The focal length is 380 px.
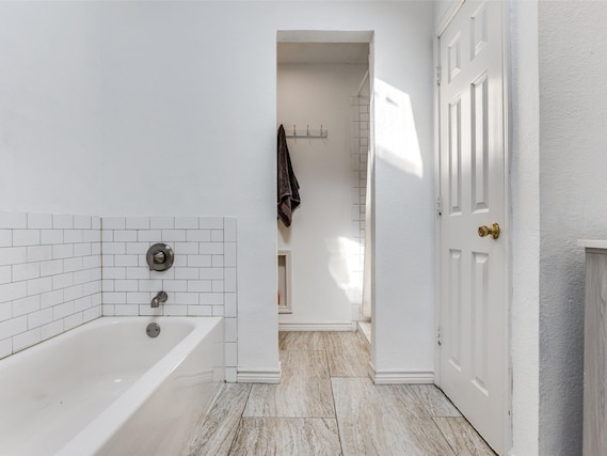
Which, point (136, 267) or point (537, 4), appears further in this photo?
point (136, 267)

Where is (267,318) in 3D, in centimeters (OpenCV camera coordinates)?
(-21, 53, 222)

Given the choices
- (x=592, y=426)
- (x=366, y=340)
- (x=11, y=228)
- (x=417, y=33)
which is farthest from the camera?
(x=366, y=340)

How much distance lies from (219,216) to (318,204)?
126cm

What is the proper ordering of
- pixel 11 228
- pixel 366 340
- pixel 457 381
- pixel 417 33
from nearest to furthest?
pixel 11 228, pixel 457 381, pixel 417 33, pixel 366 340

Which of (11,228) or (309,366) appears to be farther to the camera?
(309,366)

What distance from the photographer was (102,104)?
2.23 meters

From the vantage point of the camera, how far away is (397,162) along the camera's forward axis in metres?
2.19

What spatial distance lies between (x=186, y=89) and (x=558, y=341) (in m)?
2.18

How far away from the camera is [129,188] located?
2.25 meters

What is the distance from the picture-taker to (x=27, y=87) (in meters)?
1.64

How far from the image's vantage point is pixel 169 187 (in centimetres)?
225

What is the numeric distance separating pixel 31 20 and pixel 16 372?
148cm

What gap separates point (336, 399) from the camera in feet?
6.46

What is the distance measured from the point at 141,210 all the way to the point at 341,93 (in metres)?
2.03

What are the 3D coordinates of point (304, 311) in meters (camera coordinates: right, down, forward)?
(0.01, 0.73, 3.31)

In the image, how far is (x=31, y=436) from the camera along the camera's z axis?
146cm

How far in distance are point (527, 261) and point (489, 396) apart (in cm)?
63

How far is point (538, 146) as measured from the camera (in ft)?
4.12

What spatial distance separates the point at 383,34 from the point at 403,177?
845 millimetres

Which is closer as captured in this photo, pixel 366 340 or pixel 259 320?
pixel 259 320

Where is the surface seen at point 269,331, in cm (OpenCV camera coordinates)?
(-20, 61, 222)

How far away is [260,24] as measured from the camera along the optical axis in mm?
2214
